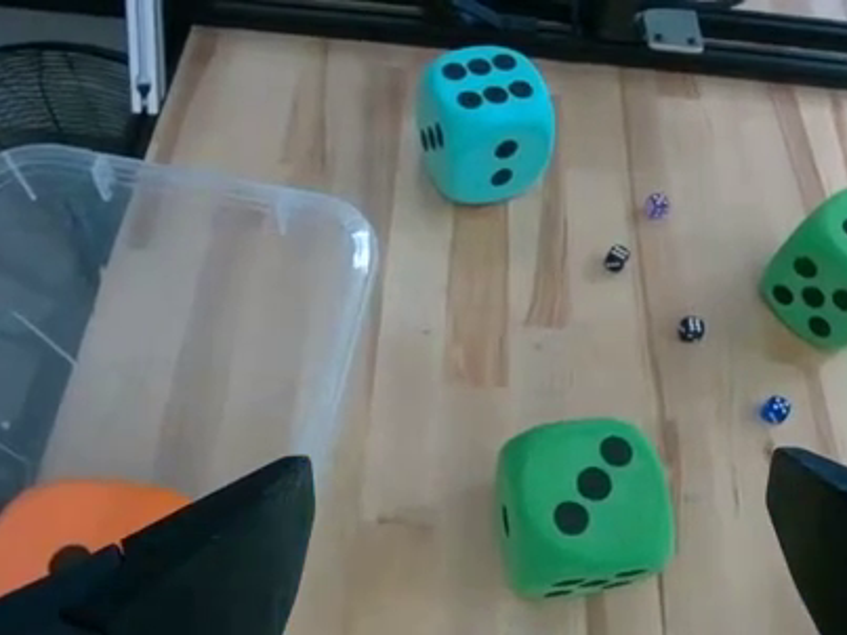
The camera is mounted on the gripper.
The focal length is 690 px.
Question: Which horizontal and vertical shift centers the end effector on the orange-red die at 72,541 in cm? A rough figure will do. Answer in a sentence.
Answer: Go 19 centimeters left and 12 centimeters down.

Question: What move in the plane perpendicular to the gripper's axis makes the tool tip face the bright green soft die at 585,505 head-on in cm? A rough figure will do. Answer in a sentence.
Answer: Move 3 centimeters right and 12 centimeters down to align with the bright green soft die at 585,505.

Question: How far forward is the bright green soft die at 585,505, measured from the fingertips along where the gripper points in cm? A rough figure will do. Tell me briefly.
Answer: 19 centimeters or so.

